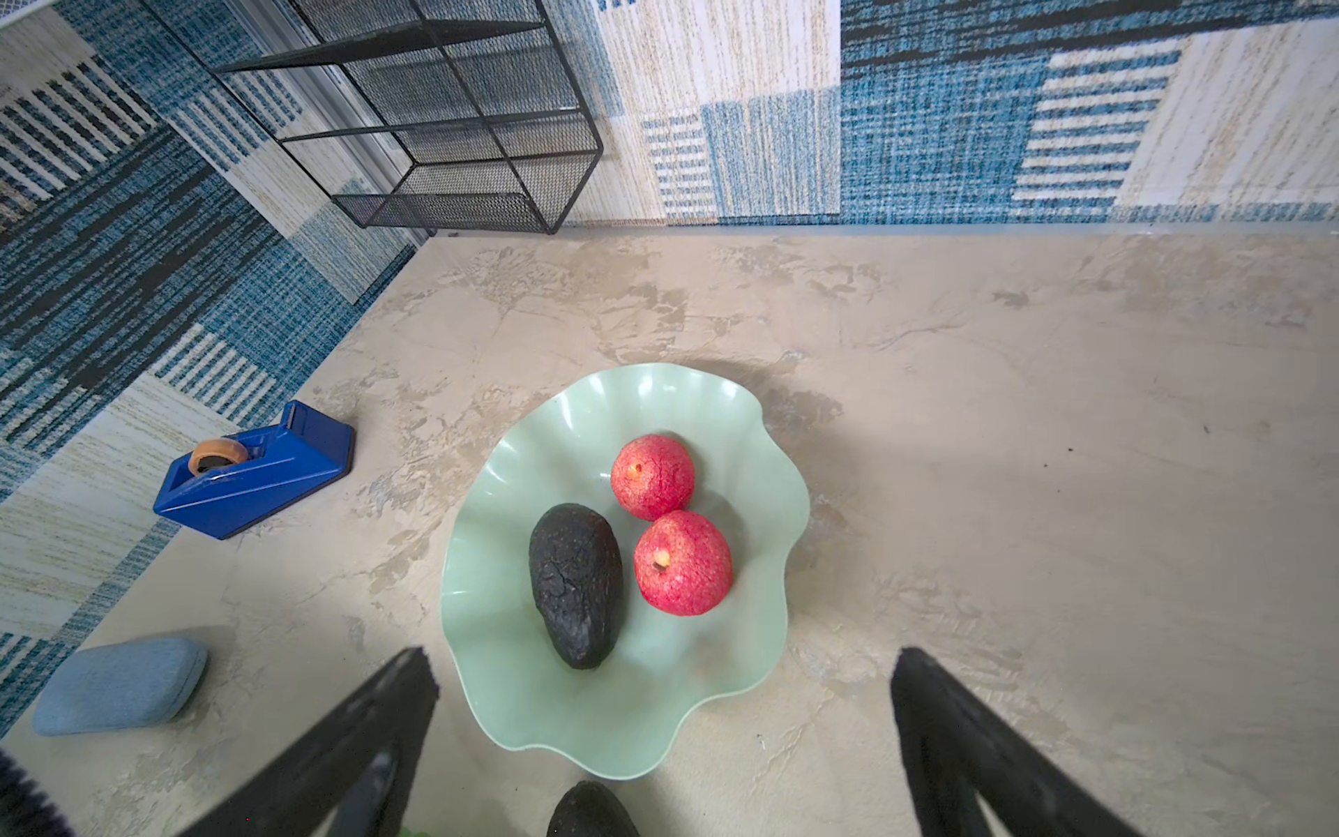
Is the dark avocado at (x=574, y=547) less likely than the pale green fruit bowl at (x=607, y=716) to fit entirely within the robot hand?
no
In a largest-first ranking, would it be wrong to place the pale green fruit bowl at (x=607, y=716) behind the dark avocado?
yes
